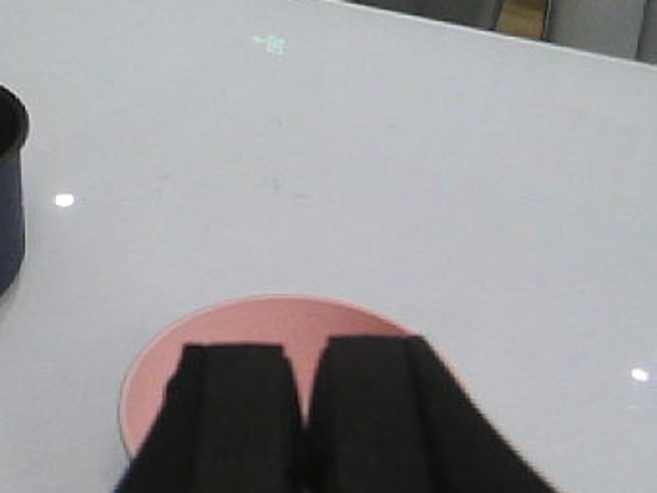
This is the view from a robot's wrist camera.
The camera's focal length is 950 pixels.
Q: Compute the depth of the surface at (416,147) in camera coordinates.
A: 0.696 m
Q: Along the viewing direction, how far away is the surface at (344,190)?
A: 0.634 m
Q: Distance, the surface at (151,203) to the surface at (344,190)?
A: 0.129 m
Q: Find the depth of the surface at (263,66).
A: 0.802 m
Q: the camera and the surface at (331,323) less than 0.8 m apart? Yes or no?
A: yes
Q: Range to the surface at (572,176)?
A: 0.680 m
Q: Depth to the surface at (22,86), please.
A: 0.726 m
Q: At what distance from the camera does the surface at (151,203) appear?
A: 0.595 m
